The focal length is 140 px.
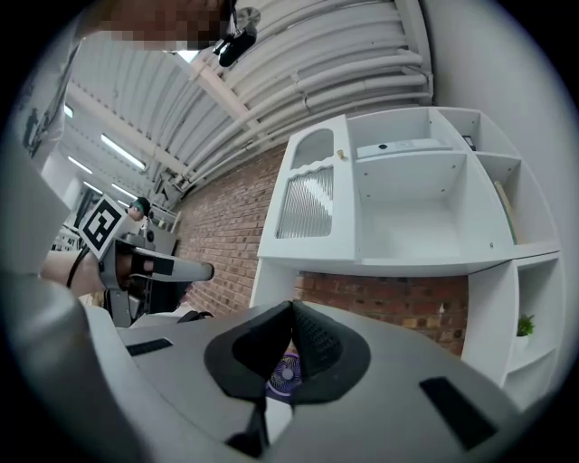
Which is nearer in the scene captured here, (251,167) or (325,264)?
(325,264)

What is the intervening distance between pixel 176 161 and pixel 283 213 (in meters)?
3.432

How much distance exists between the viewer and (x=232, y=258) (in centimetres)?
107.2

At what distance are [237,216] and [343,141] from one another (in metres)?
1.107

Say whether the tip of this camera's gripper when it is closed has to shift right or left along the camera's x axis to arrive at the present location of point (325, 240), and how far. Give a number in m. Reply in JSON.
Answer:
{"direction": "right", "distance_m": 0.092}

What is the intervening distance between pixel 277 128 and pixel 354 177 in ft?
4.422

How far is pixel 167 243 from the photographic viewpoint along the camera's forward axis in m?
1.957

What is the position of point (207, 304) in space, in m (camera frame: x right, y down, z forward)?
(-0.758, 0.668, 1.034)

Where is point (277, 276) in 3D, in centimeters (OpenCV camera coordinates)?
(-5.6, 18.1, 52.2)

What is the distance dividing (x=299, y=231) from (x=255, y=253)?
629mm

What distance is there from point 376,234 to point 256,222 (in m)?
0.849

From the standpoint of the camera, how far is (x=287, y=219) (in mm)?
454

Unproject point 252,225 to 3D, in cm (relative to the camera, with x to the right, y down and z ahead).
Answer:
(-31.1, -4.0, 107.7)

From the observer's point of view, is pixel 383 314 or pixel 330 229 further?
pixel 383 314

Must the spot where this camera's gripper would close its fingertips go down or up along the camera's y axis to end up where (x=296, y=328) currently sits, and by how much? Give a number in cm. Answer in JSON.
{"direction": "down", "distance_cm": 2.7}

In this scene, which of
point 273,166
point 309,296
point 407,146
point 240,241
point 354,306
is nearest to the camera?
point 407,146

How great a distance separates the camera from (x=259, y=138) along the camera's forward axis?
1.376 m

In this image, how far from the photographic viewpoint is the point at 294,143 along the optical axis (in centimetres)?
62.1

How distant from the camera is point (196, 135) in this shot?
1.741 m

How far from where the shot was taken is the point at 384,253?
1.604 ft

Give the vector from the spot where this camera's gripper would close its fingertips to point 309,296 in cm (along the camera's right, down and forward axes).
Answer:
(10.1, 28.3, 54.9)

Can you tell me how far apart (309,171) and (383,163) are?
258 millimetres

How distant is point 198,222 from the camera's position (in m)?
1.820

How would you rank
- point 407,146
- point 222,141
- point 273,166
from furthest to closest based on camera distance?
point 222,141 > point 273,166 > point 407,146

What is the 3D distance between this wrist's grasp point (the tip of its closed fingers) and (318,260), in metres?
0.243

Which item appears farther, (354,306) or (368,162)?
(354,306)

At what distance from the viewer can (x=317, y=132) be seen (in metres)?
0.568
